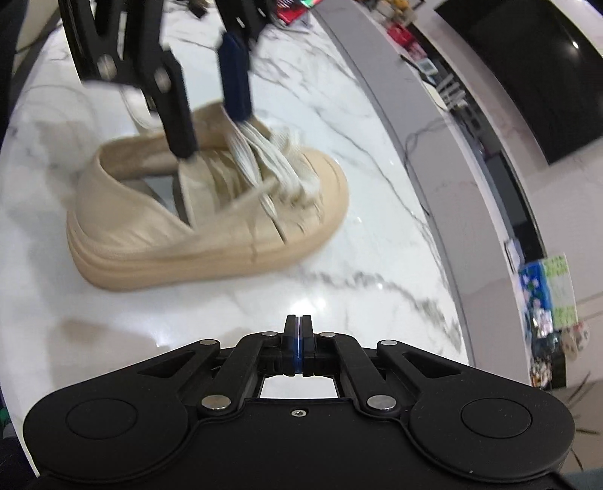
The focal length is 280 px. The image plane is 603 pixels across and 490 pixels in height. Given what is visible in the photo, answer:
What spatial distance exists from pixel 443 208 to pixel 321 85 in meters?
1.102

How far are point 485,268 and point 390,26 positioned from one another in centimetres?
172.0

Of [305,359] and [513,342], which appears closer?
[305,359]

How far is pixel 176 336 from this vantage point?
0.190 metres

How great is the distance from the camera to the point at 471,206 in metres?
1.156

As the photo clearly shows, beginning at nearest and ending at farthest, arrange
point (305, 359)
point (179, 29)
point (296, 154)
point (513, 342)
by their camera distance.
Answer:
point (305, 359) → point (296, 154) → point (179, 29) → point (513, 342)

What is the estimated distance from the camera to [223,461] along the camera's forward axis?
3.7 cm

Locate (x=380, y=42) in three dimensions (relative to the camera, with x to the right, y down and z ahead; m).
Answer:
(0.504, -1.325, 1.351)

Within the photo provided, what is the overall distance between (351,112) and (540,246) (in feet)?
4.491

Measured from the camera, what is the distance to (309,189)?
0.195 metres

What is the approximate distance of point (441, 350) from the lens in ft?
1.204

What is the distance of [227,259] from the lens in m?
0.189

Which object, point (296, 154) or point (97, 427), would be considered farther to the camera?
point (296, 154)

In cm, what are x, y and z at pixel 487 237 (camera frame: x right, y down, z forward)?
(87.7, -7.7, 110.7)

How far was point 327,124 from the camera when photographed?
0.383 m

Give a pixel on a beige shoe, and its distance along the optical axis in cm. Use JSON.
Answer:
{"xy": [211, 234], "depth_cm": 15.6}

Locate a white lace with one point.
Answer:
(271, 158)

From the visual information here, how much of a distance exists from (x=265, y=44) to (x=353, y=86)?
20.0cm

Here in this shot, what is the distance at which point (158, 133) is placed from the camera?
0.470 ft
